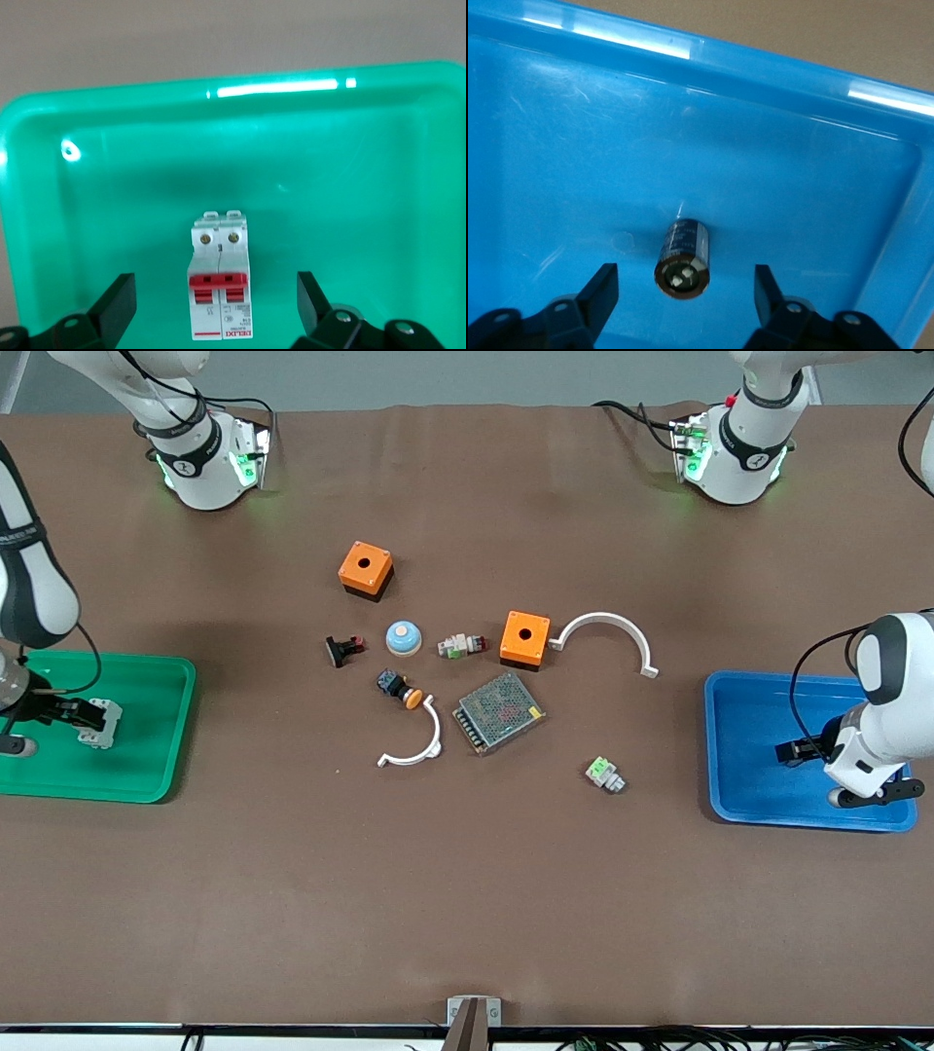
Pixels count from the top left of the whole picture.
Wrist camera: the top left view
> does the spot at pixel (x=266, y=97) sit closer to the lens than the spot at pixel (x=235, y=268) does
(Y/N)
N.
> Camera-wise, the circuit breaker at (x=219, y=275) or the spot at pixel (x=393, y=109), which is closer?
I'd say the circuit breaker at (x=219, y=275).
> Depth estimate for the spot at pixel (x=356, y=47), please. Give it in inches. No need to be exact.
8 in from the camera.
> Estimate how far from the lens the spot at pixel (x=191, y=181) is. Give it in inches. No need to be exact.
Looks like 8 in.
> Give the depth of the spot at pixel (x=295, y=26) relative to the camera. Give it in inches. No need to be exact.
That's 8 in.
